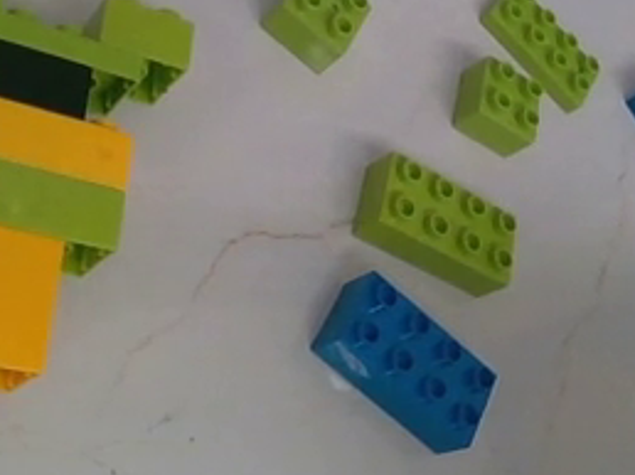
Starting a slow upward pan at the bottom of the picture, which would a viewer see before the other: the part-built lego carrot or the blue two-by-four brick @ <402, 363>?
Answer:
The blue two-by-four brick.
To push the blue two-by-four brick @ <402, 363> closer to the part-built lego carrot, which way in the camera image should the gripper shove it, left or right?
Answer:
Left.
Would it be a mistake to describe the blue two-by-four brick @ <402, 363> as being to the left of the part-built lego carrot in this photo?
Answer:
Yes.
